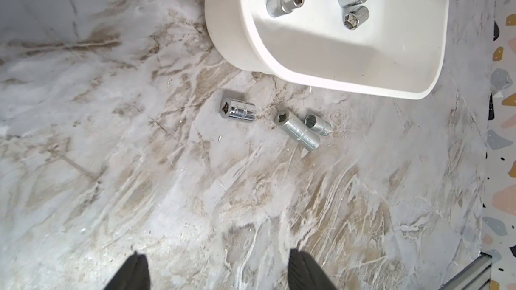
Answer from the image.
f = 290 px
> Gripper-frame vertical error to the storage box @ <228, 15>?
Up 2.2 in.
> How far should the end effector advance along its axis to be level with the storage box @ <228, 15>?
Approx. 4.3 in.
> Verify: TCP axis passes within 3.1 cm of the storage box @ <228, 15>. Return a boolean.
False
